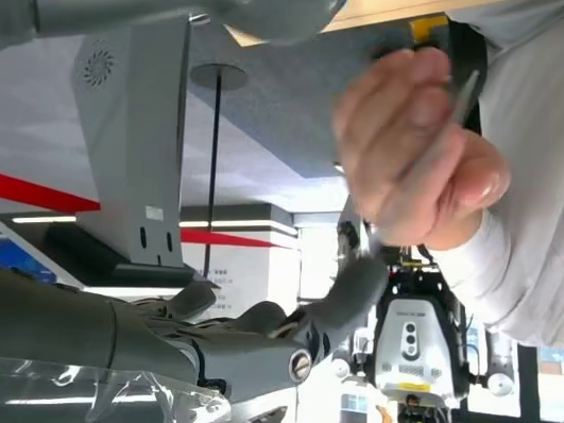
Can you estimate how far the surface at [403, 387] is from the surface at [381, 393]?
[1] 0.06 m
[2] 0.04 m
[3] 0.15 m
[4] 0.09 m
4
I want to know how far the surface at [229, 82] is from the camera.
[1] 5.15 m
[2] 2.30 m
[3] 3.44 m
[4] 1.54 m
2
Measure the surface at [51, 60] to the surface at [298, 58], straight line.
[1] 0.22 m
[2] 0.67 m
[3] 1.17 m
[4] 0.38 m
3
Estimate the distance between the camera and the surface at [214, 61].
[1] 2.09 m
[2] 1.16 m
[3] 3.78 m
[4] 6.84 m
1
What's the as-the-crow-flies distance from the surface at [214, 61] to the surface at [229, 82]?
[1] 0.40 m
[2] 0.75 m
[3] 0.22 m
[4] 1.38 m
3
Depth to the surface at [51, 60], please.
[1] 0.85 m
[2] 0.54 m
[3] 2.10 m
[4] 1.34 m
3
